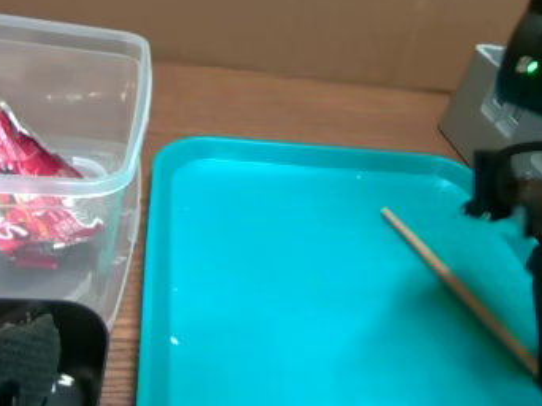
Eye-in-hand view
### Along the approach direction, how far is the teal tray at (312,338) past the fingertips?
I'd say 6.0 inches.

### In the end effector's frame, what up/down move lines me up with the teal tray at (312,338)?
Move 6.3 inches down.

